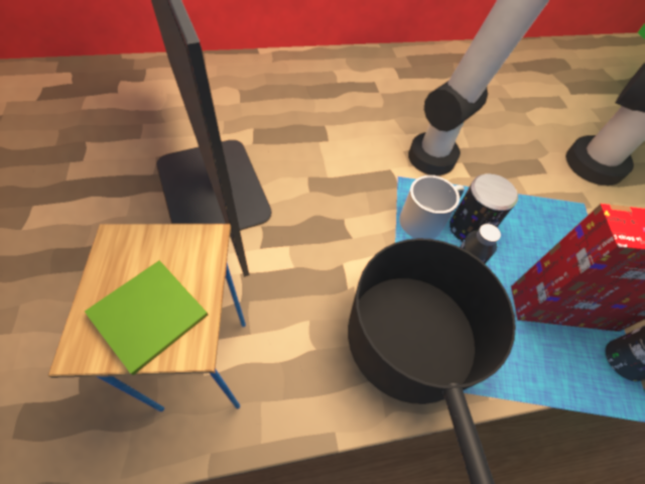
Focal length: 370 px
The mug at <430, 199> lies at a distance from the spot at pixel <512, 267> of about 0.182 m.
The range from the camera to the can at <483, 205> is 0.577 m.
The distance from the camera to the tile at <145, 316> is 0.304 m.
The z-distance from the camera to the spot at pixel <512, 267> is 0.642 m.
